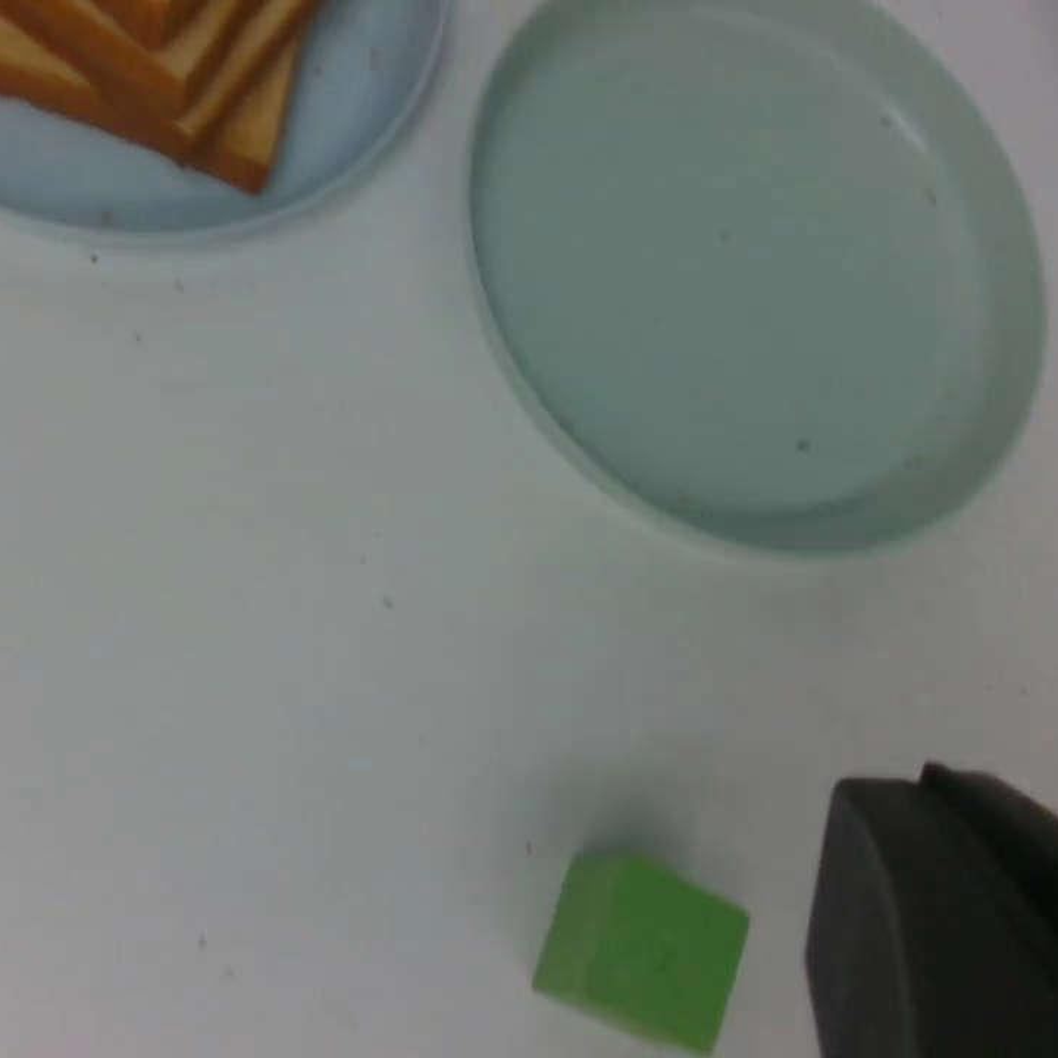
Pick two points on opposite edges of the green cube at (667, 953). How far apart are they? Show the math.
Real size ~ 4.6 cm
Edge pixels: (552, 916), (735, 975)
Apparent size = sqrt((735 - 552)**2 + (975 - 916)**2) = 192 px
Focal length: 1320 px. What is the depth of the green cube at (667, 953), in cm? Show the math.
Depth = focal length * real size / apparent size = 1320 * 4.6 / 192 = 31.6 cm
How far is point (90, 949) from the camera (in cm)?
30.8
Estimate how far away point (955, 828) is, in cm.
10.2
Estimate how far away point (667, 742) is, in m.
0.36
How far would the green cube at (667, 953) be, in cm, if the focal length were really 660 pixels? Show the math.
Depth = focal length * real size / apparent size = 660 * 4.6 / 192 = 15.8 cm
